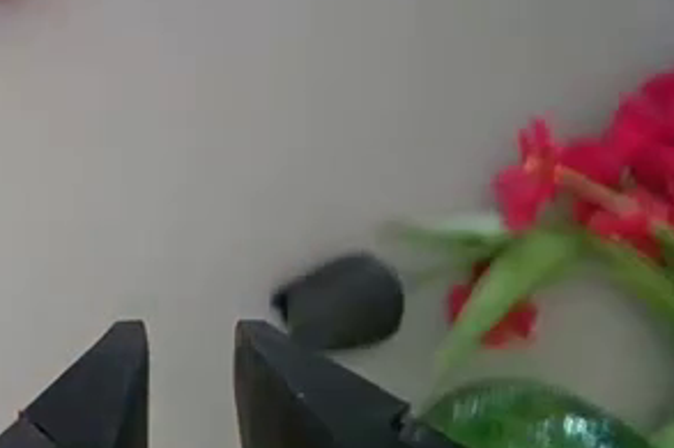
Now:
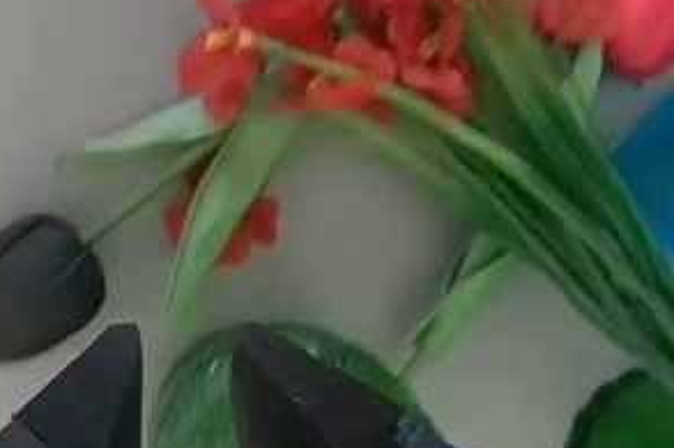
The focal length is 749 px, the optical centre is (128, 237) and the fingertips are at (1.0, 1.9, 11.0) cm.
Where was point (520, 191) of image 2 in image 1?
out of view
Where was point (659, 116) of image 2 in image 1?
out of view
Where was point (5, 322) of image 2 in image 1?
[320, 322]
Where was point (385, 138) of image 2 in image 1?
[647, 274]
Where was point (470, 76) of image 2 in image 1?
out of view
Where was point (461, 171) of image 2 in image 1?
out of view
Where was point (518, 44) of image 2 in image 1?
out of view
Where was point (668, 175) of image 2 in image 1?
out of view
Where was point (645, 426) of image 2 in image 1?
out of view
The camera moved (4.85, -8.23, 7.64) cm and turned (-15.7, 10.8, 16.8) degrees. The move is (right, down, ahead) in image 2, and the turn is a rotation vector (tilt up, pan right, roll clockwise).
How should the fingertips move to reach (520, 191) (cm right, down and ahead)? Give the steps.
Same point in image 1: out of view, so can't triangulate
Depth ≈ 19.5 cm
Right of the camera = (x - centre x) × depth / focal length = (520 - 128) × 19.5 / 749 = 10.2 cm
Down from the camera = (y - centre y) × depth / focal length = (191 - 237) × 19.5 / 749 = -1.2 cm
Offset = (right, down, depth) - fingertips = (10.2, -1.2, 19.5) - (1.0, 1.9, 11.0) = (9.2, -3.1, 8.5) cm
Between the fingers? no
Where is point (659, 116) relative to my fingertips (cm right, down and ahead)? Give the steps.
Same point in image 1: out of view, so can't triangulate
Depth ≈ 23.1 cm
Right of the camera ≈ 16.6 cm
Down from the camera ≈ -3.8 cm
Offset = (right, down, depth) - fingertips = (16.6, -3.8, 23.1) - (1.0, 1.9, 11.0) = (15.6, -5.7, 12.1) cm
Between the fingers? no
